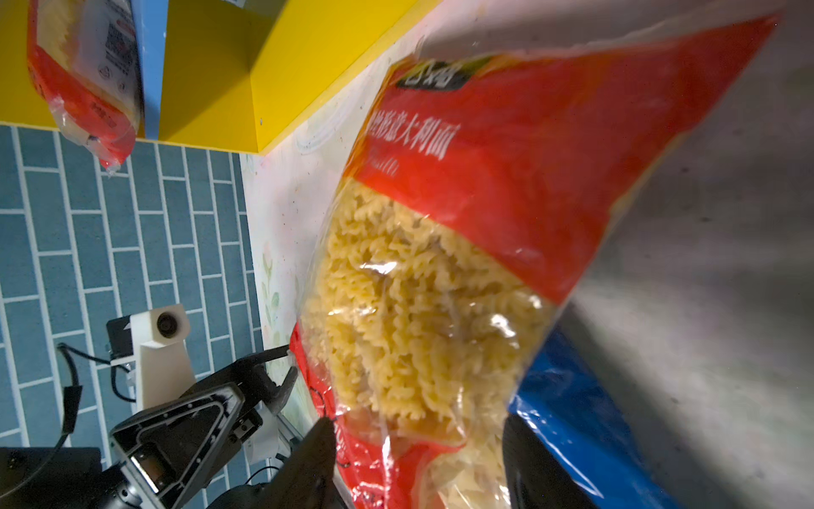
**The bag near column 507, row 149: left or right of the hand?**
right

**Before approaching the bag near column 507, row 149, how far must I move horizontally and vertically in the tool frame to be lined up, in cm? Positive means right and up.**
[3.6, 7.6]

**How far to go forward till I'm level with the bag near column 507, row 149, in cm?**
4.8

